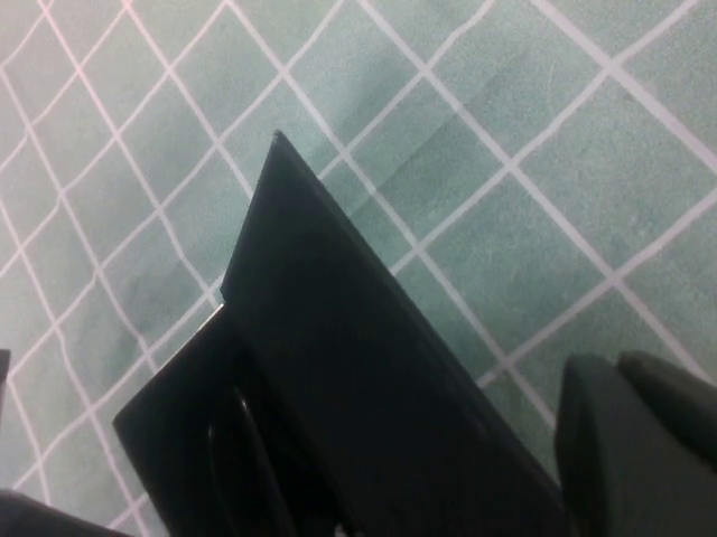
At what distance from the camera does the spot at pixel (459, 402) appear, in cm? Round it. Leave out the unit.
15
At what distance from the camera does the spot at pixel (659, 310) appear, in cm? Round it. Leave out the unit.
19
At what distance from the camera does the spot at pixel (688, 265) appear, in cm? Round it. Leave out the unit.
19
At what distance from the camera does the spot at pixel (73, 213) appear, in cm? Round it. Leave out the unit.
32
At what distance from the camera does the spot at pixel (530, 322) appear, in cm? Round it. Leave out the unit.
21
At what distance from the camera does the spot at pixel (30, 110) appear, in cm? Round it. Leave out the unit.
35
